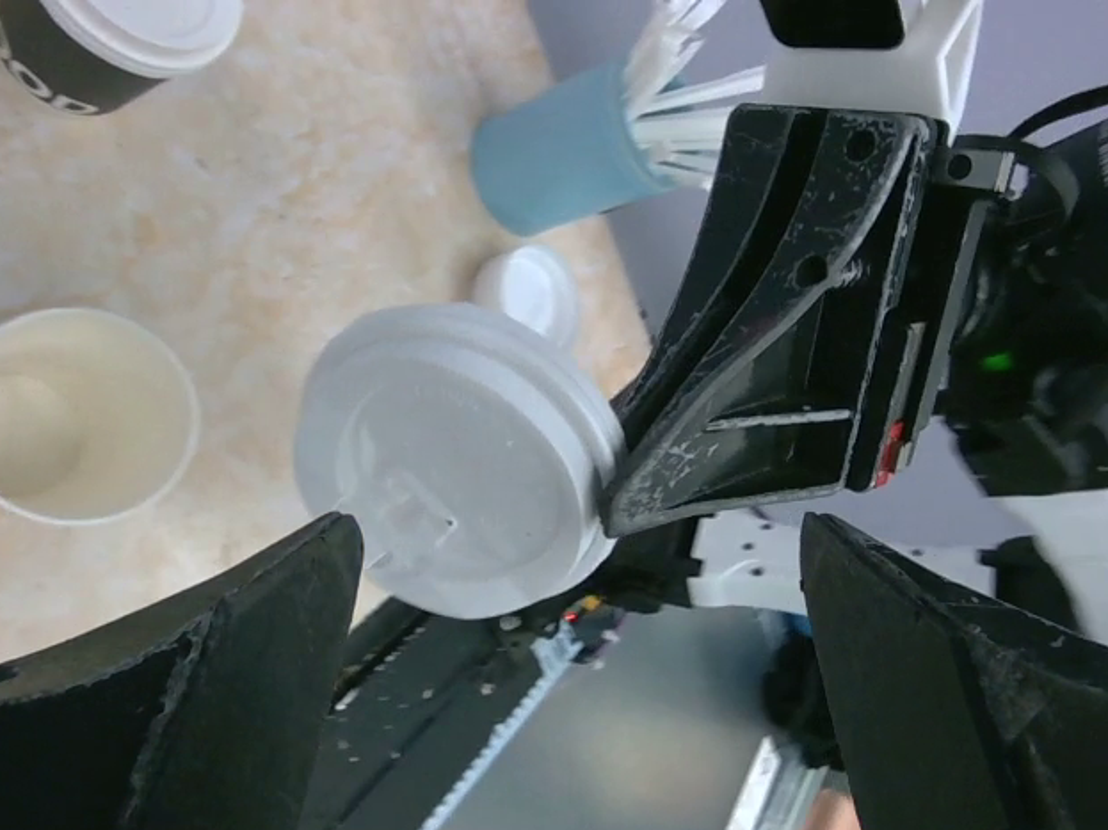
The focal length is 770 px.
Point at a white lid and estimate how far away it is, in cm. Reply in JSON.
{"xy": [461, 439], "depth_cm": 17.9}
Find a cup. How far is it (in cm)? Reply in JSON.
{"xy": [68, 407], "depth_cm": 39.7}
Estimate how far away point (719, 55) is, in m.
0.711
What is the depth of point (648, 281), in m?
0.862
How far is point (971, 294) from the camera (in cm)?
24.3
